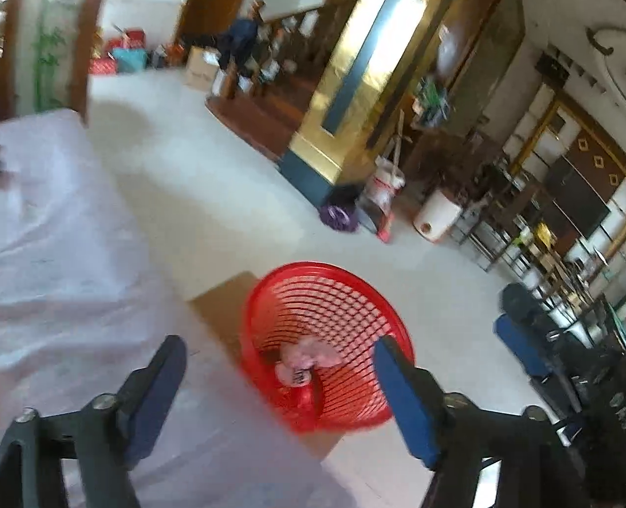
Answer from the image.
Input: Who's farther from the camera here, the spot at pixel (64, 435) or the spot at pixel (272, 30)?
Output: the spot at pixel (272, 30)
Input: which of the spot at pixel (465, 82) and the spot at pixel (479, 227) does the camera see from farther away
Output: the spot at pixel (479, 227)
Input: Would you say the spot at pixel (215, 281) or the spot at pixel (221, 94) is farther from the camera?
Output: the spot at pixel (221, 94)
